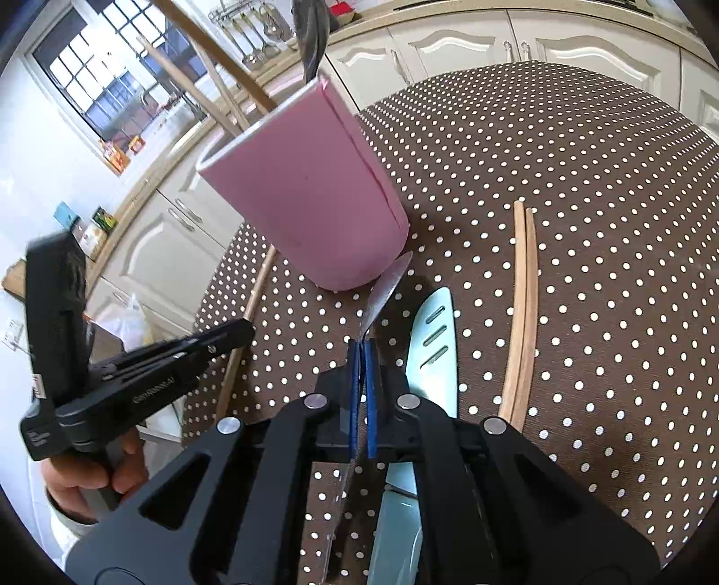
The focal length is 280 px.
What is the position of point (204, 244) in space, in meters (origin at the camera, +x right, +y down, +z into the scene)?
(-0.615, -0.132, 0.956)

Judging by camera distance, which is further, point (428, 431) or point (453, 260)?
point (453, 260)

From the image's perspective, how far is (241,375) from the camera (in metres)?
0.181

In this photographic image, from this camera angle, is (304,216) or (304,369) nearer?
(304,216)

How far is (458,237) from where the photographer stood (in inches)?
6.30

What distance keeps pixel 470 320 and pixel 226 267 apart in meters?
0.239

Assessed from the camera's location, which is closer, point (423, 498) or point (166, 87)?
point (423, 498)

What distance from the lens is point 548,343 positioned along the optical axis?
10.7 cm

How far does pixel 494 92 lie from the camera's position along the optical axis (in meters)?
0.229

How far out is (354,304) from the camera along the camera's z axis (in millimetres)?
168

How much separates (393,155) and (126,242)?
102.4 centimetres

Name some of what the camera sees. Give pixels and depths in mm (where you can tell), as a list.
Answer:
- light blue knife [432,342]: 132 mm
- metal spoon [382,293]

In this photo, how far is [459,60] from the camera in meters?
0.522

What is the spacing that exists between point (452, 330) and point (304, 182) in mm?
99

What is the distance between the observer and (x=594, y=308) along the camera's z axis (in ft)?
0.332

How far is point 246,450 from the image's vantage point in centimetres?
6.1

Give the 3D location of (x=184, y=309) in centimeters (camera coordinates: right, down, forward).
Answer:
(-77.1, 13.6, 102.0)

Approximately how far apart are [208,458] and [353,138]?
5.36 inches
